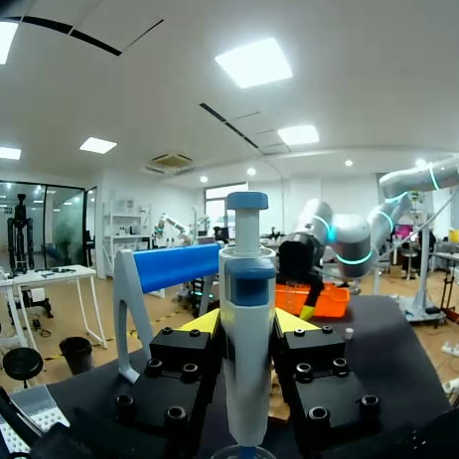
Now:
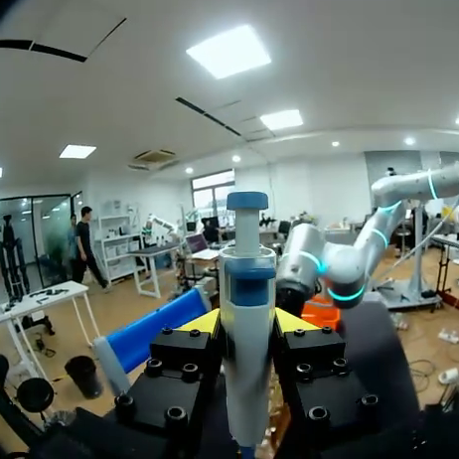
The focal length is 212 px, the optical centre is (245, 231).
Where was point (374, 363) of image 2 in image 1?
[384, 338]
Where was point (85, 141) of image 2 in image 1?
[107, 136]
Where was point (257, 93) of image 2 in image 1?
[277, 106]
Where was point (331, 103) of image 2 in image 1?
[346, 121]
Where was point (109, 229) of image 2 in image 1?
[120, 227]
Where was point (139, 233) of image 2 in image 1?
[149, 235]
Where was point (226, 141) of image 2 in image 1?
[242, 152]
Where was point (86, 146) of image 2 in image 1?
[108, 141]
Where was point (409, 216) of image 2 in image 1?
[416, 237]
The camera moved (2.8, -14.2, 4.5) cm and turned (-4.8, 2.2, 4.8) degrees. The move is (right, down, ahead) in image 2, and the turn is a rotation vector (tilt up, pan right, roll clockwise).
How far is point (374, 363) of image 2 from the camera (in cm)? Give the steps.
Match in image 1: (384, 338)
Lens distortion: too large to triangulate
Estimated depth: about 42.2 cm
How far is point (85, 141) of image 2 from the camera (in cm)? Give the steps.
Match in image 1: (107, 136)
Lens distortion: too large to triangulate
Estimated depth: about 233.9 cm
